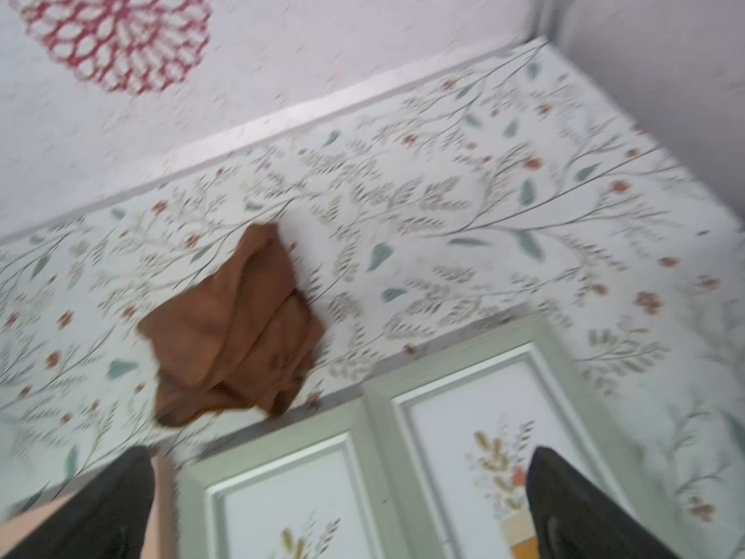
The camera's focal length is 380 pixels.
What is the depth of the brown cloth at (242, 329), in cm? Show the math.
Real size ≈ 13.7 cm
Endpoints: (159, 370), (305, 300)
Size in pixels = sqrt((305 - 159)^2 + (370 - 300)^2) = 162 px
Distance = focal length * real size / size in pixels = 380 * 13.7 / 162 = 32.1 cm
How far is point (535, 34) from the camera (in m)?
0.49
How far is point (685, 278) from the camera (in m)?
0.29
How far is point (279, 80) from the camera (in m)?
0.47
